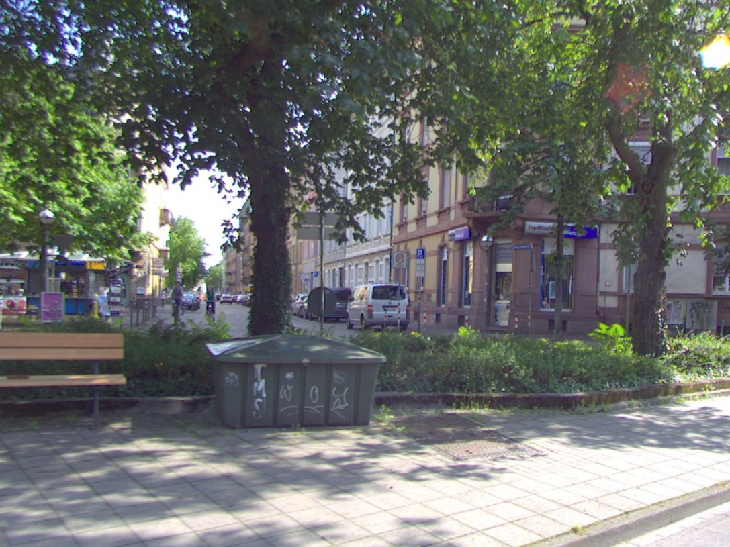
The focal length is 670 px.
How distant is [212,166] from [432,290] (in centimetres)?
2510

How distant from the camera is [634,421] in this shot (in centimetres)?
753

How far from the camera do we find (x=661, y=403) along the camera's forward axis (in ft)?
29.2

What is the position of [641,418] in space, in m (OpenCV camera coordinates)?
(3.32, 1.67, 7.72)

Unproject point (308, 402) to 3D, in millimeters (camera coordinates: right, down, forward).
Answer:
(-561, 1254, 6714)

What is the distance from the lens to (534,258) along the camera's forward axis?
25989 millimetres

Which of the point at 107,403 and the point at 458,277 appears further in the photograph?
the point at 458,277

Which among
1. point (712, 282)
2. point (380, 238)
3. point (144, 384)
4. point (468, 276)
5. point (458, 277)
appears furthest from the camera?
point (380, 238)

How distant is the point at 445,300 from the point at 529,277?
244 inches

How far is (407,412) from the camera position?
24.8ft

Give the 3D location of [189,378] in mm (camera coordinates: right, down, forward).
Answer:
(-2042, 1196, 7923)

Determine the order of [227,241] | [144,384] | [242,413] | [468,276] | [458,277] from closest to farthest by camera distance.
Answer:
1. [242,413]
2. [144,384]
3. [227,241]
4. [458,277]
5. [468,276]

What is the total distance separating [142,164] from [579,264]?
20100mm

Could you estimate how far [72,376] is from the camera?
7185mm

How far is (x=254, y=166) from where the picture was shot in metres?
10.2

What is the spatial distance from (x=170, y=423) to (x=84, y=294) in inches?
931

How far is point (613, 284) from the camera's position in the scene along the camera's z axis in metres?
25.9

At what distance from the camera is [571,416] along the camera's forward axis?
7720 mm

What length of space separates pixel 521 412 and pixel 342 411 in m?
2.31

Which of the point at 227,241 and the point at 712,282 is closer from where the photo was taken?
the point at 227,241

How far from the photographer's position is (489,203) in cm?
2203

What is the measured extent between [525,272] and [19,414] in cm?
2162

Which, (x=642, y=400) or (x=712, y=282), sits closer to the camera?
(x=642, y=400)
